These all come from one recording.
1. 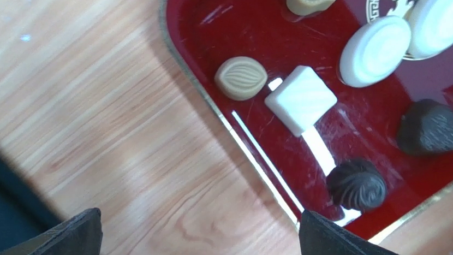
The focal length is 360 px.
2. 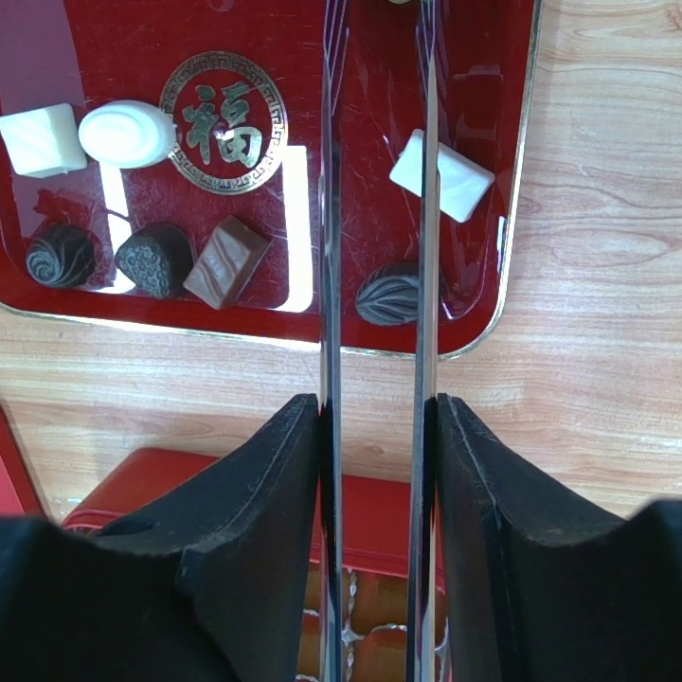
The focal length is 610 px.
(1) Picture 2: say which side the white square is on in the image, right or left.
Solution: left
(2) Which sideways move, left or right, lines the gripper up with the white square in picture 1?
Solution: right
